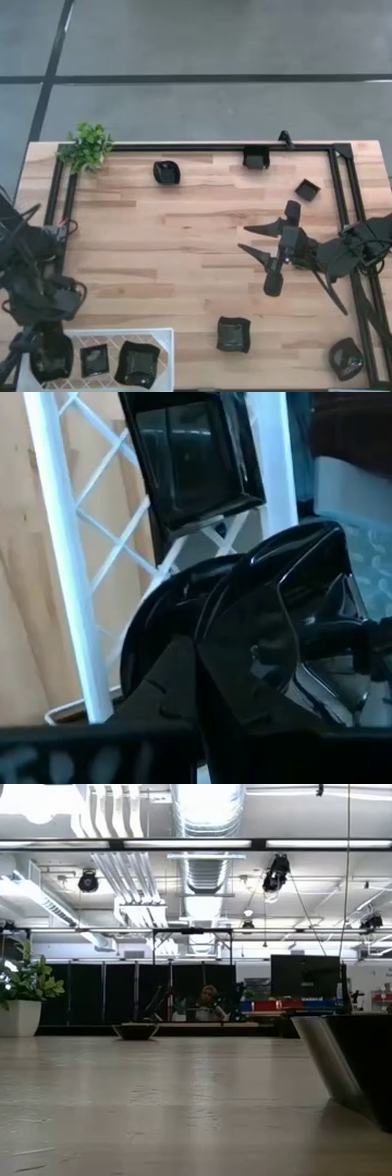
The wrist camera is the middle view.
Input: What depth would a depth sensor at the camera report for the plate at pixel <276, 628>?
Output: 14.5 centimeters
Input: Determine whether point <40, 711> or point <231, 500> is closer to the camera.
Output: Point <231, 500>
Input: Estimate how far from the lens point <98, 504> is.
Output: 28.9 centimeters
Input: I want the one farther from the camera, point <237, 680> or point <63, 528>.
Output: Point <63, 528>
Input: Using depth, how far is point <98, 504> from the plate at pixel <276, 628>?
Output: 20.3 centimeters
